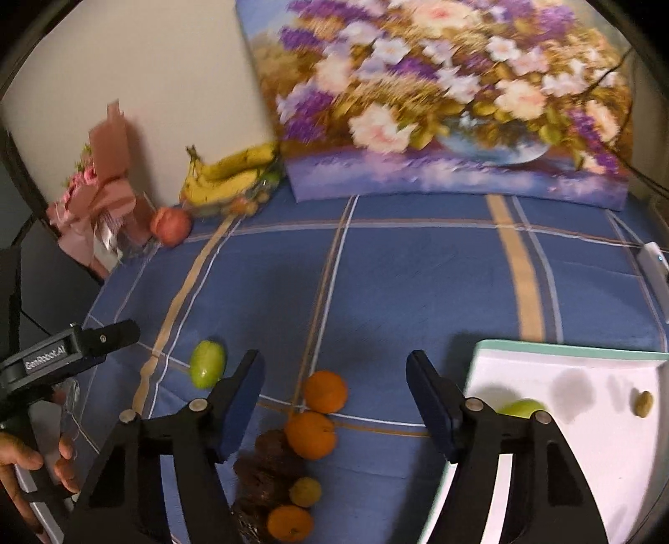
How far back from the lens is the spot at (x=211, y=384)?
Answer: approximately 23 cm
Given the spot at (x=150, y=198) and the spot at (x=417, y=116), return the one farther from the camera.
Answer: the spot at (x=150, y=198)
Could you estimate how far the spot at (x=183, y=388) is from the camera?
Answer: approximately 24 cm
If I drew a straight line from the spot at (x=331, y=422) to the spot at (x=549, y=239), how long would it be?
Answer: approximately 31 cm
The spot at (x=211, y=384) is how far from the spot at (x=343, y=154)?
Answer: approximately 33 cm
Estimate depth: the spot at (x=343, y=154).
Answer: approximately 32 cm
